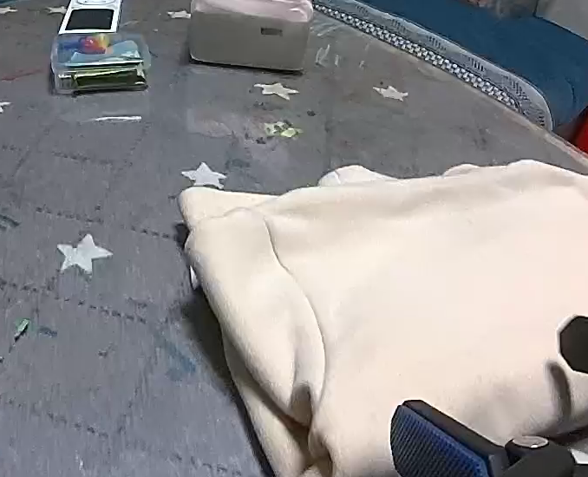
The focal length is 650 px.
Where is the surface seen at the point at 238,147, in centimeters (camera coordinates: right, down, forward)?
(-3.1, -5.2, 36.8)

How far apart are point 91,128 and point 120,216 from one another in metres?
0.091

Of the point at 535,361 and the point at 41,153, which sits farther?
the point at 41,153

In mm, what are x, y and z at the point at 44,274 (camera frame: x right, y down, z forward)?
(-104, 15, 257)

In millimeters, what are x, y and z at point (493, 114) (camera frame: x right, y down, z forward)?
(153, -93, 470)

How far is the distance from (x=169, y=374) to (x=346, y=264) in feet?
0.267

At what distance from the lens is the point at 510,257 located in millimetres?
286

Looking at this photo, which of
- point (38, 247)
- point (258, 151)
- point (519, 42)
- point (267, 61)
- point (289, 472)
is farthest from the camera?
point (519, 42)

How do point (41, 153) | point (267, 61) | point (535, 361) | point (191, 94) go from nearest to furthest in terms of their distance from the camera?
point (535, 361)
point (41, 153)
point (191, 94)
point (267, 61)

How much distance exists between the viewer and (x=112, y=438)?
0.661 ft

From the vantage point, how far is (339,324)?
22.2cm

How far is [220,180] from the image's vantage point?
337 mm

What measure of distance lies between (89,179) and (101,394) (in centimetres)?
14.0

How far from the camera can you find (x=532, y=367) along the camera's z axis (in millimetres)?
216

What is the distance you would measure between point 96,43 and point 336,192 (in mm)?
236

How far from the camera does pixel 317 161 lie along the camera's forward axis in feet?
1.206

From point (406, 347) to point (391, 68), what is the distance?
1.148 feet

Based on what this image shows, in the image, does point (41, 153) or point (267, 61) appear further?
point (267, 61)

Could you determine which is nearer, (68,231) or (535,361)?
(535,361)

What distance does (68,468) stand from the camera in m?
0.188

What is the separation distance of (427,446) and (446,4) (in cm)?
197.2

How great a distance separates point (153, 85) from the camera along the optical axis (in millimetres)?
423

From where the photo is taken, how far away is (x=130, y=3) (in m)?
0.560
